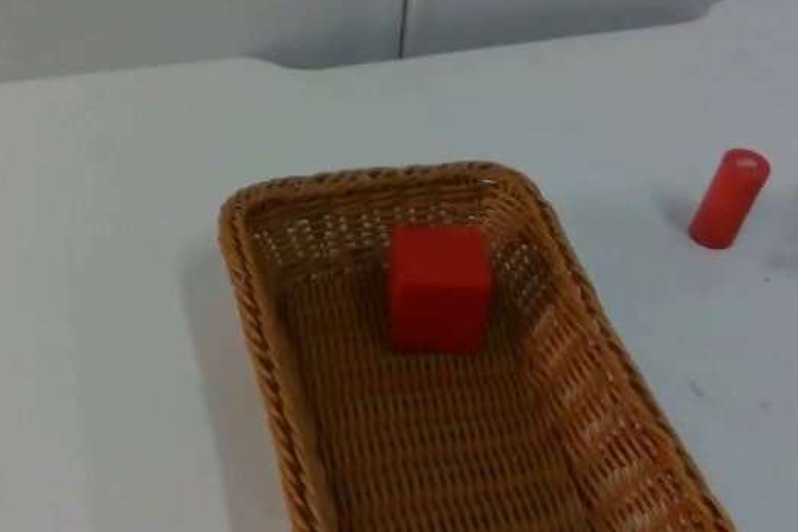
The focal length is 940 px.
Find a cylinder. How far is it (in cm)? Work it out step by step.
Pixel: (728, 199)
Edges: (706, 246), (753, 151)
Apparent span = sqrt((753 - 706)^2 + (246 - 151)^2) = 106 px
Actual span: about 6.5 cm
Distance from the camera = focal length * actual span / apparent span = 940 * 6.5 / 106 = 57.6 cm
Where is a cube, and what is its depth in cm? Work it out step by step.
Pixel: (438, 288)
Edges: (440, 225), (440, 352)
Apparent span = 352 - 225 = 127 px
Actual span: about 7.0 cm
Distance from the camera = focal length * actual span / apparent span = 940 * 7.0 / 127 = 51.8 cm
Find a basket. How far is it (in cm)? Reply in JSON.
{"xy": [248, 319], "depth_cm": 47.1}
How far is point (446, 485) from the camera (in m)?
0.470
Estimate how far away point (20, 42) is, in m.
0.680
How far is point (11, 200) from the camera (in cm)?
61.9
